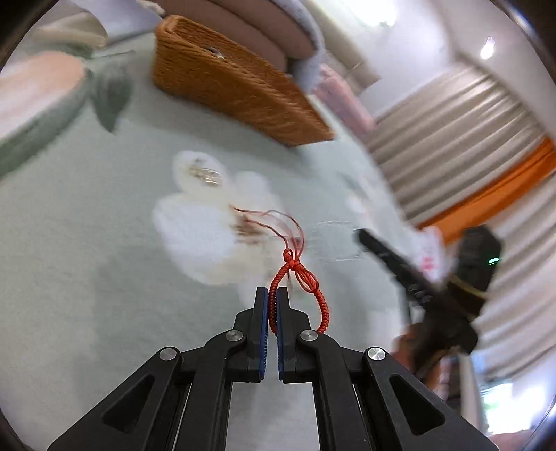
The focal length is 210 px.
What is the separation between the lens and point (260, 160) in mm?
225

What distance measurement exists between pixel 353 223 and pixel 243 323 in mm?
304

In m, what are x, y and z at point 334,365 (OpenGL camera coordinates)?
(0.021, -0.044, -0.062)

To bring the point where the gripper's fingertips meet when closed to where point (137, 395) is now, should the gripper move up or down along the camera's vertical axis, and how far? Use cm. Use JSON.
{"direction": "down", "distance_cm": 1.7}

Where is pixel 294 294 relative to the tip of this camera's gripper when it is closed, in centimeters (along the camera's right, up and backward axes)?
(1.7, -1.1, -3.6)

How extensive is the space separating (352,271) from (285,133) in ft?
0.669

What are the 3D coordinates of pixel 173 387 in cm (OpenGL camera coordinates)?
(-3.3, -4.9, -5.2)

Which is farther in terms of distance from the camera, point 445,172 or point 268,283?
point 445,172

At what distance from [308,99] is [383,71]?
215.9 cm

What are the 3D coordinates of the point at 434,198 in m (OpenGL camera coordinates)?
(1.378, 0.334, -1.435)

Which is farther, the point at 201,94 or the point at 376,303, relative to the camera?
the point at 376,303

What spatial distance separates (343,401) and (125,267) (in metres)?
0.108

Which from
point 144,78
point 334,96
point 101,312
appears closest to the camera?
point 101,312

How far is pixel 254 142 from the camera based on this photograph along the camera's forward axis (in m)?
0.233

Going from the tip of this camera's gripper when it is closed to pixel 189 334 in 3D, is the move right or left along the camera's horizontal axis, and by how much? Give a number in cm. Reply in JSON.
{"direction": "left", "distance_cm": 4.4}

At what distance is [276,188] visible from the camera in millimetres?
222

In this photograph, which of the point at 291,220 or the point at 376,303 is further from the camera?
the point at 376,303

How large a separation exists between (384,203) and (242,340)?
0.844 metres

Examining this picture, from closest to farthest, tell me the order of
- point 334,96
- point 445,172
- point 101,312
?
point 101,312, point 334,96, point 445,172

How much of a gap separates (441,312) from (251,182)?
0.200m

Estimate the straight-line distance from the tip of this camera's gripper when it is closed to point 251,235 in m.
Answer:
0.052

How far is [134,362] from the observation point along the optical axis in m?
0.071

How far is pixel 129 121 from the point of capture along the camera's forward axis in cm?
12.0

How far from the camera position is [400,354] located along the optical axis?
0.596ft

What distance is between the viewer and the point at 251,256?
0.153m

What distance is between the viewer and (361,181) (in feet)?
1.925

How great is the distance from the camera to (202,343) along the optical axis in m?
0.100
